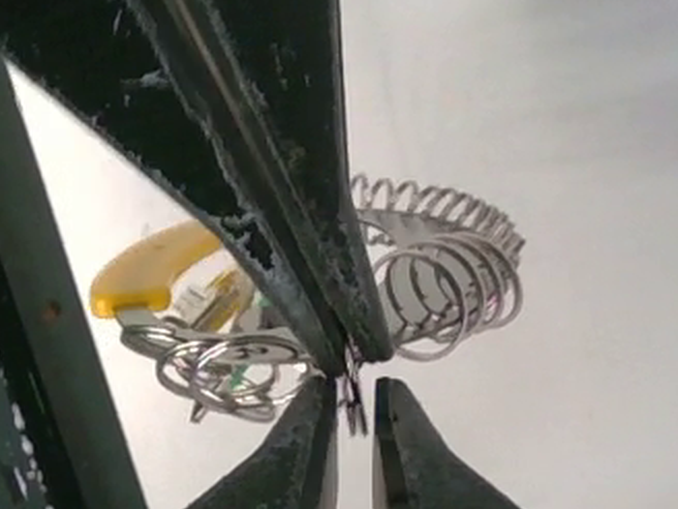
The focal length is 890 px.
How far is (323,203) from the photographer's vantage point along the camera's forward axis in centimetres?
12.3

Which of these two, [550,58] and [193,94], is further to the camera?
[550,58]

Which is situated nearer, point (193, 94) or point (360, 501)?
point (193, 94)

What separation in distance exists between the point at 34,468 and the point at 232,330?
9.82 inches

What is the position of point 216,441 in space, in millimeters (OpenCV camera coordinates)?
(-53, 82, 386)

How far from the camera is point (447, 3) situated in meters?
0.341

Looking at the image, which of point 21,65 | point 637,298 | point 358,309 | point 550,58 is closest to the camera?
point 21,65

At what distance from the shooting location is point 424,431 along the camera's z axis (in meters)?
0.118

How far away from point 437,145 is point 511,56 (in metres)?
0.044

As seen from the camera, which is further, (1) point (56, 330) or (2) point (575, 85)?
(1) point (56, 330)

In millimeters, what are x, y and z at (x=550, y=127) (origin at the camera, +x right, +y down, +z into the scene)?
(85, -50, 354)

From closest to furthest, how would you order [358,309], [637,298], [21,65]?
[21,65]
[358,309]
[637,298]

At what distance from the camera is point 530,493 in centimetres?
39.6

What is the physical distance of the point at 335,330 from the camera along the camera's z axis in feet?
0.466

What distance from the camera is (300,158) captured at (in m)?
0.117

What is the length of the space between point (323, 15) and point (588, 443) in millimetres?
327

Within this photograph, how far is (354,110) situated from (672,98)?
12.7 centimetres

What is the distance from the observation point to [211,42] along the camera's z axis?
10.3 cm

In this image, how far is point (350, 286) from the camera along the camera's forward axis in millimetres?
135

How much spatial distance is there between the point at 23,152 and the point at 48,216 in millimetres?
27

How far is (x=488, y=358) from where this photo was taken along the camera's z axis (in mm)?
379

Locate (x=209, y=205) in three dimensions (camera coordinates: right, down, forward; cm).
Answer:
(-1.7, -0.6, 11.7)

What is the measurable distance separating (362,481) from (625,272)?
145 mm
